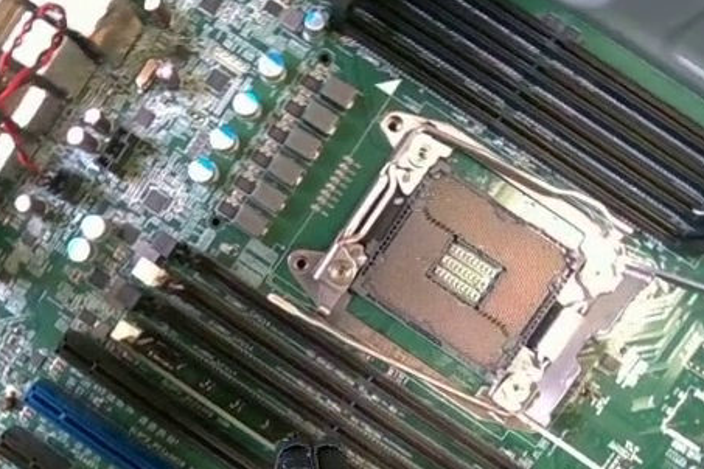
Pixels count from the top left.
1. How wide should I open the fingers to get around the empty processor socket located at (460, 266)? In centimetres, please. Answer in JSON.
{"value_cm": 5.7}
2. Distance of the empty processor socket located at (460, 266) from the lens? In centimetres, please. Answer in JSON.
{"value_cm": 20.4}
